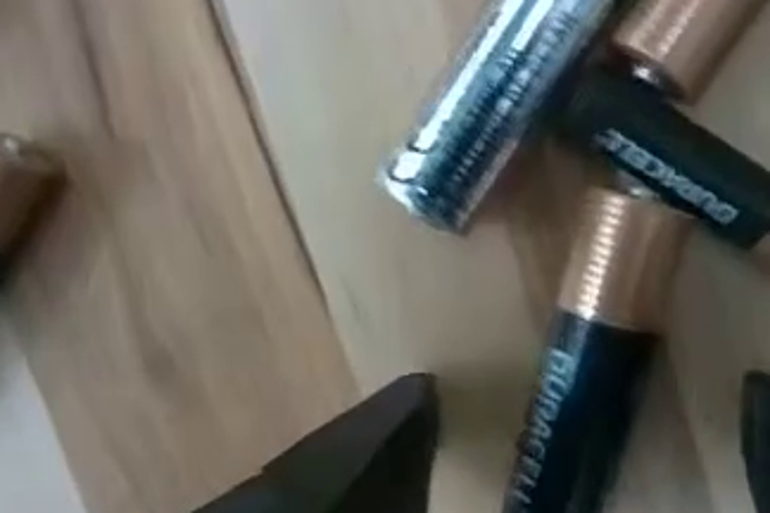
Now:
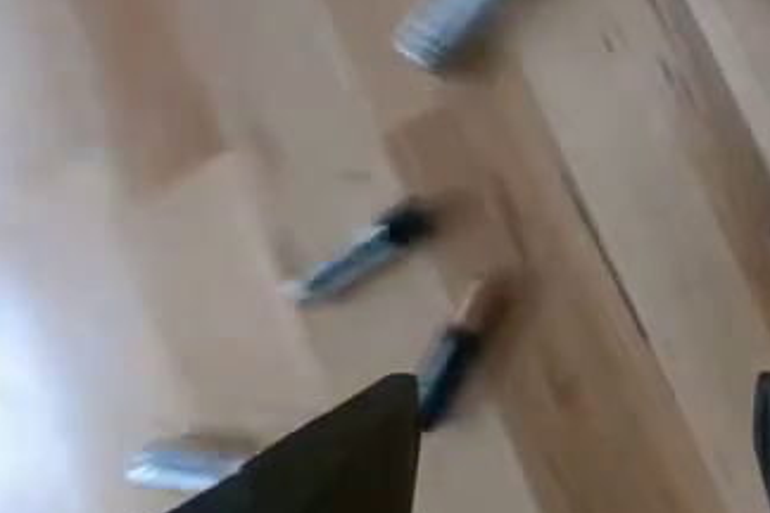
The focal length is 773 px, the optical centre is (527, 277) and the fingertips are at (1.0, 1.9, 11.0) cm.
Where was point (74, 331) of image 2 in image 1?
out of view
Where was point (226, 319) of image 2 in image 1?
out of view
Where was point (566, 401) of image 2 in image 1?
[166, 374]
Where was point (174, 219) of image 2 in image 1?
out of view
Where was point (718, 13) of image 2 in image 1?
out of view
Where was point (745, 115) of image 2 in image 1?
out of view
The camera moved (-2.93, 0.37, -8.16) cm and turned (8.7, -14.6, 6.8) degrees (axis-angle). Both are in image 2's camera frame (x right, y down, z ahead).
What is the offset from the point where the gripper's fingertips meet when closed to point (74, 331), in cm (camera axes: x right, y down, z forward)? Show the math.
Match in image 1: out of view, so can't triangulate
Estimated depth ≈ 23.3 cm
Right of the camera = (x - centre x) × depth / focal length = (74 - 527) × 23.3 / 773 = -13.7 cm
Down from the camera = (y - centre y) × depth / focal length = (331 - 277) × 23.3 / 773 = 1.6 cm
From the fingertips = (right, down, depth) - fingertips = (-13.7, 1.6, 23.3) - (1.0, 1.9, 11.0) = (-14.7, -0.3, 12.3) cm
Between the fingers? no
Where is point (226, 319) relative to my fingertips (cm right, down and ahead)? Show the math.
Match in image 1: out of view, so can't triangulate
Estimated depth ≈ 21.9 cm
Right of the camera = (x - centre x) × depth / focal length = (226 - 527) × 21.9 / 773 = -8.5 cm
Down from the camera = (y - centre y) × depth / focal length = (319 - 277) × 21.9 / 773 = 1.2 cm
From the fingertips = (right, down, depth) - fingertips = (-8.5, 1.2, 21.9) - (1.0, 1.9, 11.0) = (-9.5, -0.7, 10.9) cm
Between the fingers? no
